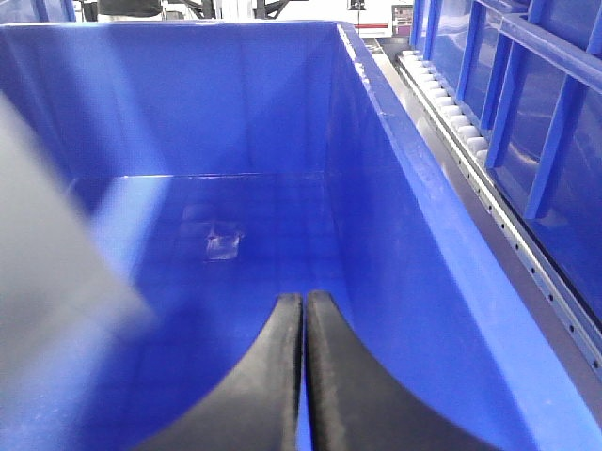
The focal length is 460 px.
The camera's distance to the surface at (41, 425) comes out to 291 millimeters.
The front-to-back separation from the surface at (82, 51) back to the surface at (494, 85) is 108 millimeters.
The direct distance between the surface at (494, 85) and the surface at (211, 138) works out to 350 millimeters.
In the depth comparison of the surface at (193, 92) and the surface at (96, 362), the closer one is the surface at (96, 362).
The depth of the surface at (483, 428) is 143 millimeters.
